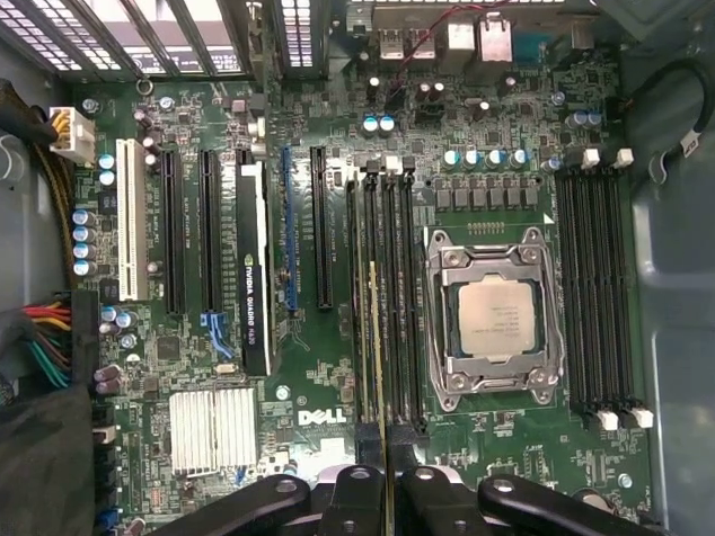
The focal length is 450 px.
closer to camera (the spot at [88, 109] vs the spot at [50, 483]) - The spot at [50, 483].
the spot at [50, 483] distance from the spot at [157, 266] - 10.8 cm.
measured depth of the spot at [486, 26] - 23.6 cm.
Euclidean distance the spot at [88, 109] to the spot at [486, 26] - 22.1 cm.
